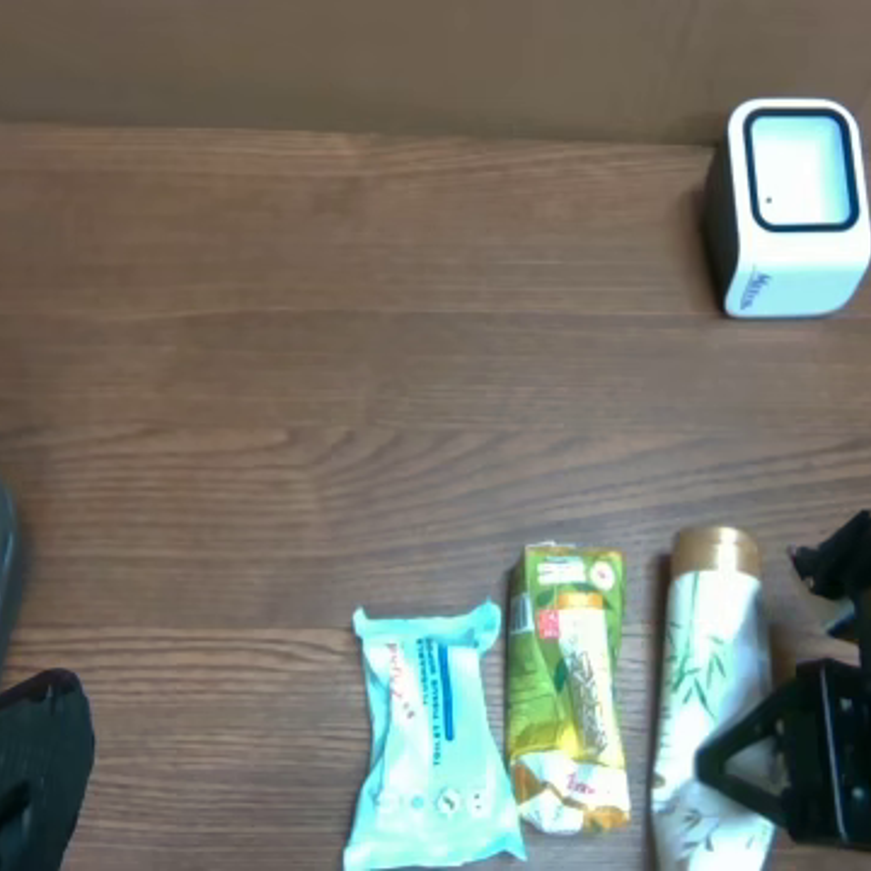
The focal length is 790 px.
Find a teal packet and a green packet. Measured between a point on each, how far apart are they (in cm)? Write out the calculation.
Teal packet: pixel (434, 821), depth ~ 36.6 cm
Green packet: pixel (569, 581), depth ~ 39.9 cm
Offset across the image ~ 12.5 cm
Depth offset = 39.9 - 36.6 = 3.3 cm
Distance = sqrt(offset across the image**2 + depth offset**2) = sqrt(12.5**2 + 3.3**2) = 12.9 cm
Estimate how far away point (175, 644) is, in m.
0.418
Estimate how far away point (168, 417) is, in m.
0.475
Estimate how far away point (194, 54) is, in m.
0.549
